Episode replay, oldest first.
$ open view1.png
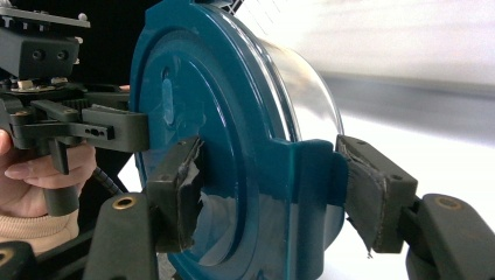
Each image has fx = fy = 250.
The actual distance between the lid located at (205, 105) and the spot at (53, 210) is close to 20.9 cm.
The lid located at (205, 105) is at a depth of 9.4 cm.
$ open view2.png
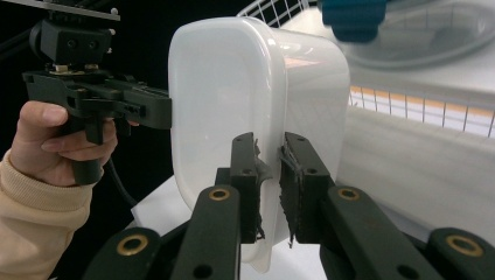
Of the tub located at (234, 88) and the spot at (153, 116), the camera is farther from the spot at (153, 116).
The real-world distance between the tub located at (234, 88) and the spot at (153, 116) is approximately 8.0 cm.
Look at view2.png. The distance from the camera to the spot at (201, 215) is 6.1 cm.
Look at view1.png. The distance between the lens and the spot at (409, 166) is 21.7 cm.
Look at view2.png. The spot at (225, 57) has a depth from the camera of 13.1 cm.
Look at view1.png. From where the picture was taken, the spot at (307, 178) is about 6.9 cm away.
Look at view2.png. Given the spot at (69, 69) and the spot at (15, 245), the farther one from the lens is the spot at (15, 245).
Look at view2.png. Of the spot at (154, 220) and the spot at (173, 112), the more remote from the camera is the spot at (154, 220).
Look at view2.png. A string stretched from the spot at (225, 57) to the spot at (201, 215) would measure 9.3 cm.
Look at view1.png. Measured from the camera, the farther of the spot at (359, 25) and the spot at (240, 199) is the spot at (359, 25).
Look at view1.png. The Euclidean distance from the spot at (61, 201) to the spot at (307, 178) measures 23.2 cm.
